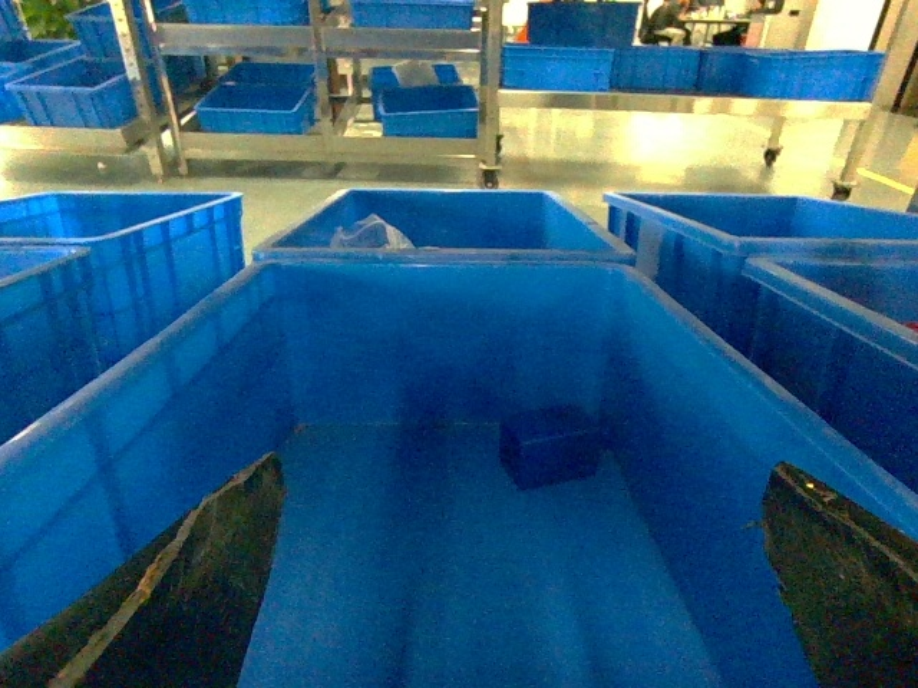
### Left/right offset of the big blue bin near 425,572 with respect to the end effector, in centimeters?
3.9 to the left

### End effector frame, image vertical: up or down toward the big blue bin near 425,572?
down

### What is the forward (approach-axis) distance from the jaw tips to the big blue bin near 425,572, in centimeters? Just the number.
18.0

